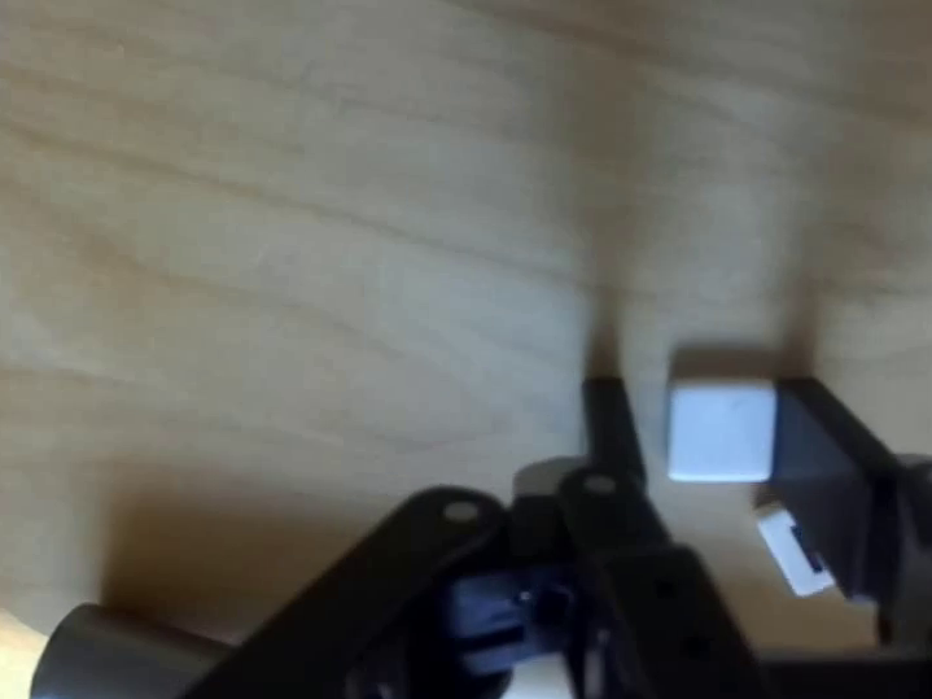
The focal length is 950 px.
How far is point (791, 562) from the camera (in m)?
0.17
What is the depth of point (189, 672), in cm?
17.0
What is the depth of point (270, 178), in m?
0.16
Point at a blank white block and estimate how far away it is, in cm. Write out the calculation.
Location: (721, 433)
Endpoints: (669, 429), (774, 432)
Span in the image = sqrt((774 - 669)**2 + (432 - 429)**2) = 105 px
Real span ~ 1.8 cm
Depth = focal length * real span / span in the image = 950 * 1.8 / 105 = 16.3 cm
